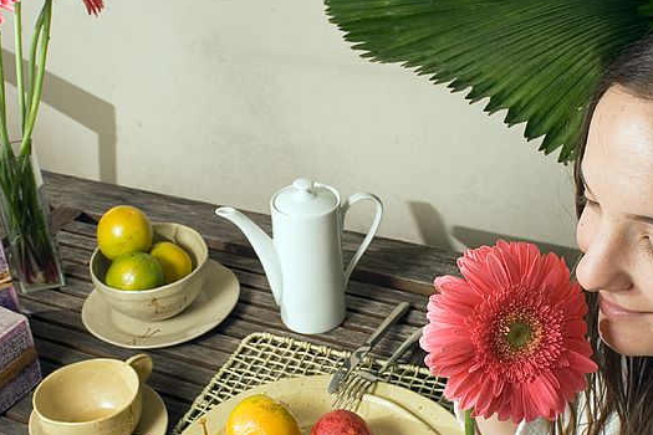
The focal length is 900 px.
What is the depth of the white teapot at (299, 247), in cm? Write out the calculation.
Opposite edges: (215, 211), (382, 211)
Real size ~ 22.2 cm
Size in the image = 382 - 215 = 167 px
Depth = focal length * real size / size in the image = 900 * 22.2 / 167 = 119.6 cm
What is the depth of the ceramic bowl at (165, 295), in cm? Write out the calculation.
Opposite edges: (88, 269), (206, 269)
Real size ~ 16.3 cm
Size in the image = 206 - 88 = 118 px
Depth = focal length * real size / size in the image = 900 * 16.3 / 118 = 124.3 cm
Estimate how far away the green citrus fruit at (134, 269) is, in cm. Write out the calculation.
Opposite edges: (105, 276), (163, 270)
Real size ~ 8.0 cm
Size in the image = sqrt((163 - 105)**2 + (276 - 270)**2) = 58 px
Depth = focal length * real size / size in the image = 900 * 8.0 / 58 = 124.1 cm
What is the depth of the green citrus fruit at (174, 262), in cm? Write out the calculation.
Opposite edges: (162, 240), (181, 279)
Real size ~ 6.1 cm
Size in the image = sqrt((181 - 162)**2 + (279 - 240)**2) = 43 px
Depth = focal length * real size / size in the image = 900 * 6.1 / 43 = 127.7 cm
